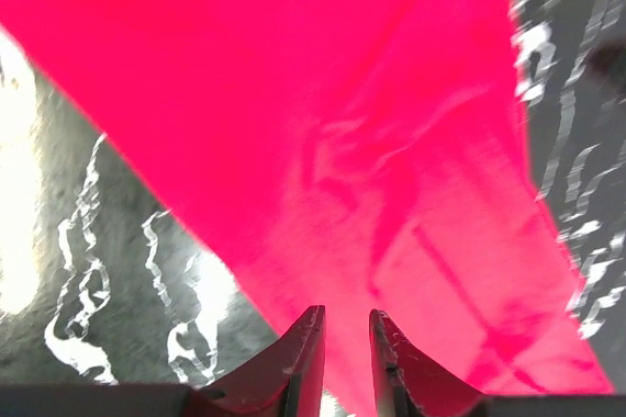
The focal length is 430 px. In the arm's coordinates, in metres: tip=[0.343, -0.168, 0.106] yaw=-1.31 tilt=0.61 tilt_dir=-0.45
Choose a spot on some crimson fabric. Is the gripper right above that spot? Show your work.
Crimson fabric: at (333, 137)
Where the gripper would land: (277, 234)
Gap right in the image: about 0.030 m
Gap up in the image: about 0.048 m
Image right, in the arm's axes = (cos(yaw), sin(yaw)) = (cos(-1.31), sin(-1.31)) = (0.258, -0.966)
Image up, in the arm's axes = (-sin(yaw), cos(yaw)) = (0.966, 0.258)
Move = gap right * image right + gap up * image up = 0.030 * (0.258, -0.966) + 0.048 * (0.966, 0.258) = (0.054, -0.017) m
Target = tip + move = (0.343, -0.168) + (0.054, -0.017) = (0.397, -0.185) m
Distance to move = sqrt(0.054^2 + (-0.017)^2) = 0.057 m
Lined up (within 0.02 m)? 0.057 >= 0.02, so no
